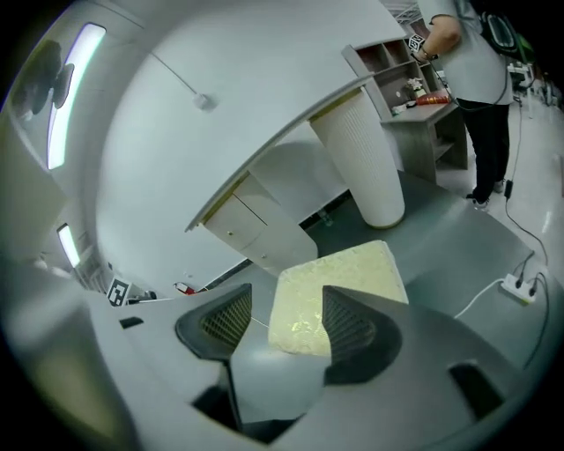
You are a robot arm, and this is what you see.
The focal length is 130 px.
Compare the finely ribbed white table leg at (x=366, y=158) with the stool at (x=352, y=269): which one is closer to the camera?
=> the stool
So is the spot at (x=302, y=190) further from the camera than 200 centimetres, would you say? True or false?
=> false
Work out how far the spot at (x=282, y=274) is from the camera's viewpoint. Spell it out.
=> forty-three centimetres
What distance separates the spot at (x=166, y=156) from the camera? Spell it out.
=> seventy-two centimetres
Which has the larger depth value, the spot at (x=248, y=105) or the spot at (x=172, y=238)?
=> the spot at (x=172, y=238)
